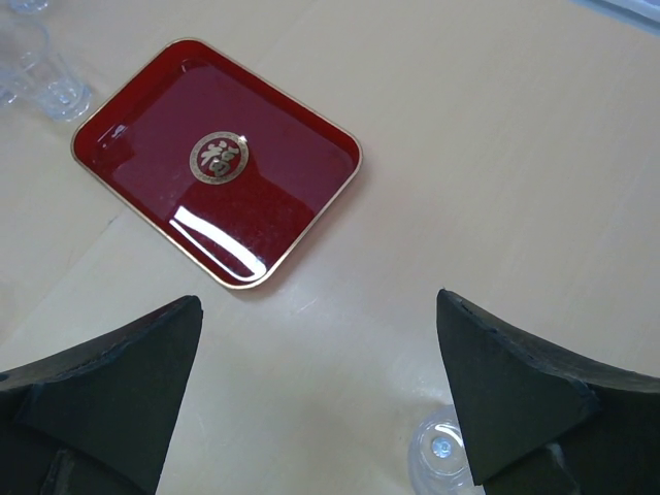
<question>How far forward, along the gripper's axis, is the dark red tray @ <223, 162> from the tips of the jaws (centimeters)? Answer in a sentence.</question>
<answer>Measured along the approach axis, the fingertips are short of the dark red tray @ <223, 162> by 22.0 cm.</answer>
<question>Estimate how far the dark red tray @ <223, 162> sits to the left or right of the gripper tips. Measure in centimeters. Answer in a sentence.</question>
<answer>Lining my fingers up with the dark red tray @ <223, 162> takes a sideways move of 9.3 cm to the left.</answer>
